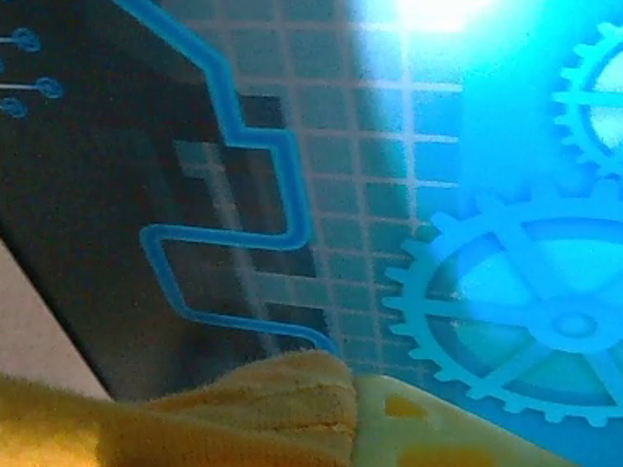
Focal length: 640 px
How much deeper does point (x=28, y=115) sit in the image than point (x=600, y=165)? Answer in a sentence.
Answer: From the camera, point (x=28, y=115) is more distant than point (x=600, y=165) by 9.6 centimetres.
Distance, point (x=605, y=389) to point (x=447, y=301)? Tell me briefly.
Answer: The distance of point (x=605, y=389) from point (x=447, y=301) is about 15.8 centimetres.
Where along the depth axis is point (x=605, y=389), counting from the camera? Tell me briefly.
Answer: The scene depth at point (x=605, y=389) is 52.1 centimetres.
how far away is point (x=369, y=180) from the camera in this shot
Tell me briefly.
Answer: Point (x=369, y=180) appears at a camera distance of 42.1 centimetres.
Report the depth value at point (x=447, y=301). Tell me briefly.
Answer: The camera is separated from point (x=447, y=301) by 49.3 centimetres.
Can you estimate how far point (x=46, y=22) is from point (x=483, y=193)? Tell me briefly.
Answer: The estimated distance from point (x=46, y=22) to point (x=483, y=193) is 29.7 centimetres.
